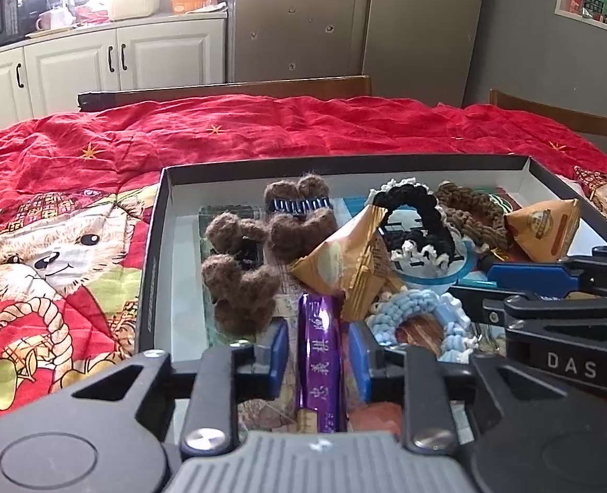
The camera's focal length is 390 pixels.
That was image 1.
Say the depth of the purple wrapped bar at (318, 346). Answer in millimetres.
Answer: 173 millimeters
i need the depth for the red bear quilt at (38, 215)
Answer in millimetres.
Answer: 262 millimeters
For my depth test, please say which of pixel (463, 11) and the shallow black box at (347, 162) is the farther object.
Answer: pixel (463, 11)
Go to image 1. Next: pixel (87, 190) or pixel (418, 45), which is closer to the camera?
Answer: pixel (87, 190)
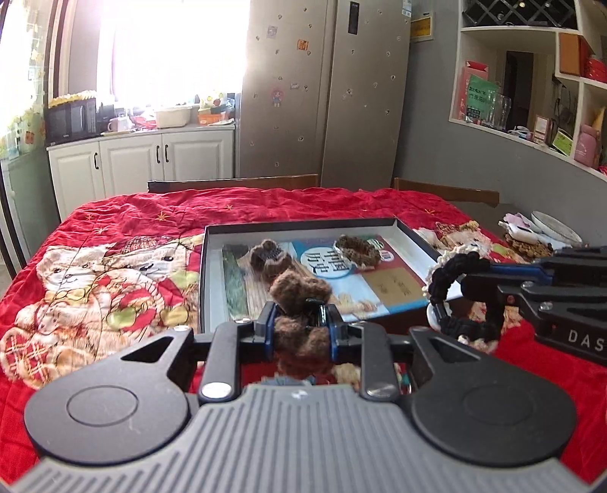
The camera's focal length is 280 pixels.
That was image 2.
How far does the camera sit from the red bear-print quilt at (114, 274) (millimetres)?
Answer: 334 millimeters
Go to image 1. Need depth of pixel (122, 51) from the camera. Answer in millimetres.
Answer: 1331 millimeters
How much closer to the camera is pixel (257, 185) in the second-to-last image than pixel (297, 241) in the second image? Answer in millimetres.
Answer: 165 millimeters
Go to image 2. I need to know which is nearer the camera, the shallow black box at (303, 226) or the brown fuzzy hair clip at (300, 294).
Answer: the brown fuzzy hair clip
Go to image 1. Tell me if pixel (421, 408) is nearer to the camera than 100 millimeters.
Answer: yes
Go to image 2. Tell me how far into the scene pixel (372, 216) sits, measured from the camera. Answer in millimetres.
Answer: 571 millimeters
